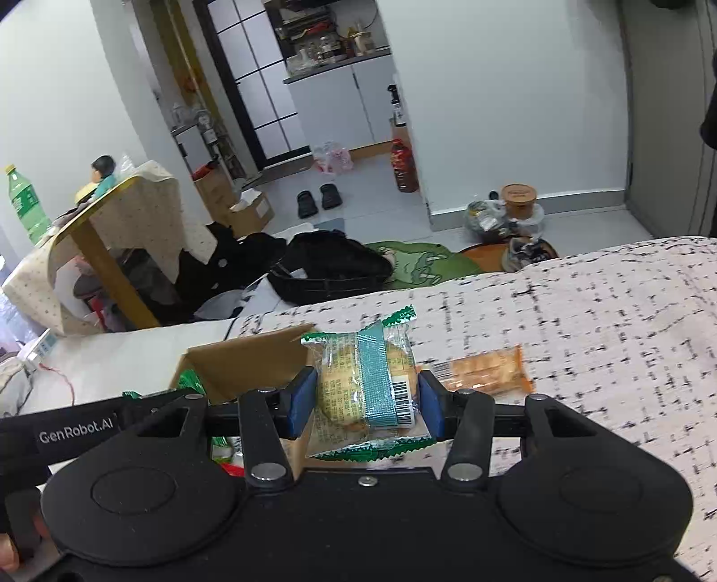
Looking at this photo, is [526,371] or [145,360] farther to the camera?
[145,360]

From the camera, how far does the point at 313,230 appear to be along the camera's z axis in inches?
63.23

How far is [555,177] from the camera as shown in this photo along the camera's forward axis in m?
1.144

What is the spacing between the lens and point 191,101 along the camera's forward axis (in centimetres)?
234.6

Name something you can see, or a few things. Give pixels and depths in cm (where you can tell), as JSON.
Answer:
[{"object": "box", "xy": [251, 363], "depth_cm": 29.7}, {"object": "teal band", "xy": [365, 385]}, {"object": "yellow-legged table", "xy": [103, 254], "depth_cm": 70.6}, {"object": "black-and-white patterned blanket", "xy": [605, 323], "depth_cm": 27.5}, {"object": "orange snack packet", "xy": [486, 370], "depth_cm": 27.1}]

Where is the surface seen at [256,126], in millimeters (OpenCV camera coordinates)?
(-1012, -1545, 2679)

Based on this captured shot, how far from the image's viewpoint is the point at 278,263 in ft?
3.392

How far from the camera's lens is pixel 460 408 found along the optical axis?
0.091m

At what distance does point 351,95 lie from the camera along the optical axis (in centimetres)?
202.6

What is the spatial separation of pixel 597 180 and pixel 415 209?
33.56 inches

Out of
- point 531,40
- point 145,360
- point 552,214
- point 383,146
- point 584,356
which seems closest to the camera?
point 584,356

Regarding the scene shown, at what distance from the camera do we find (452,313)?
35.9 cm

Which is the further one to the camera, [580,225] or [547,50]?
[580,225]

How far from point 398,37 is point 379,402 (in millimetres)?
1200

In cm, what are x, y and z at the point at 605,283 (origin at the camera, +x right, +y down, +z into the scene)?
(27.0, -1.3, 31.1)

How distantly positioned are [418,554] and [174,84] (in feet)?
11.197

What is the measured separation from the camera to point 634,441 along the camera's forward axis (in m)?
0.186

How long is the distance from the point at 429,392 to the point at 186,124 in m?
2.967
